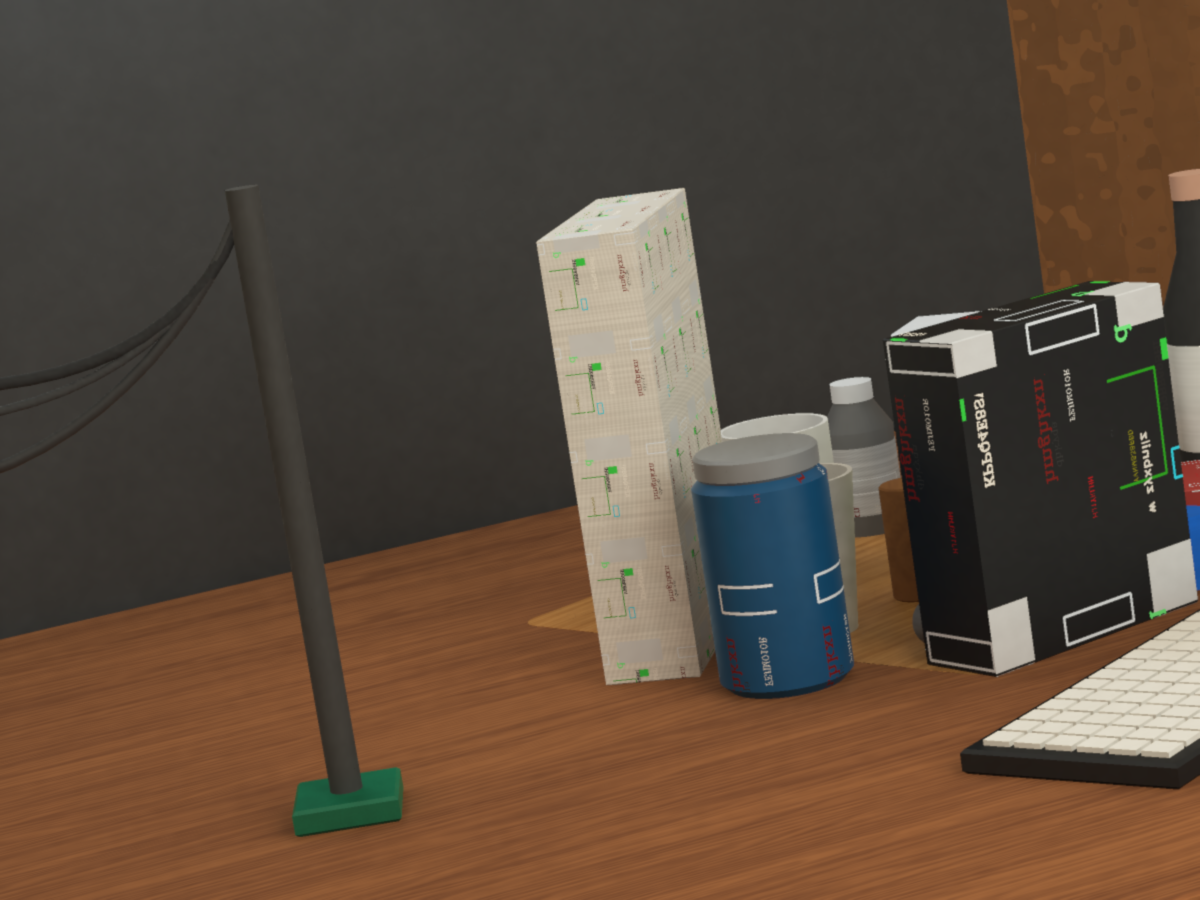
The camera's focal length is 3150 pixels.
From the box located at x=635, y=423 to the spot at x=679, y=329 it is 0.11 meters.
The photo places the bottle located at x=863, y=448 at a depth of 2.25 meters.
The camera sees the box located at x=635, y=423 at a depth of 1.93 meters.
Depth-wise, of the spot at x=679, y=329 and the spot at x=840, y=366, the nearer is the spot at x=679, y=329.
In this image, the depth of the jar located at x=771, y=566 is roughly 1.86 meters.
